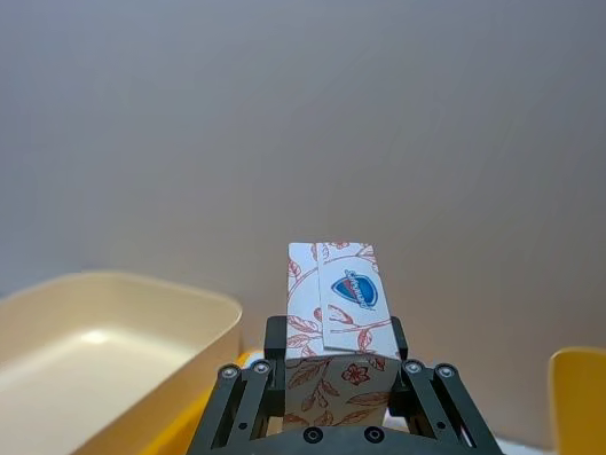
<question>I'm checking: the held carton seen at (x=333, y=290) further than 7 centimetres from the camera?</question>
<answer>yes</answer>
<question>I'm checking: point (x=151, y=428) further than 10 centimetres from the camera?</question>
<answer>yes</answer>
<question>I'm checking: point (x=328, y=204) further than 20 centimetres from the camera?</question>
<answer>yes</answer>
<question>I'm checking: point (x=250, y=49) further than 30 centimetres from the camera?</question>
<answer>yes</answer>
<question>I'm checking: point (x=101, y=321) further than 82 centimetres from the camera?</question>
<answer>no</answer>
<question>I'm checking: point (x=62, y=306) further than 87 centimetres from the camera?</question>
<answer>no</answer>
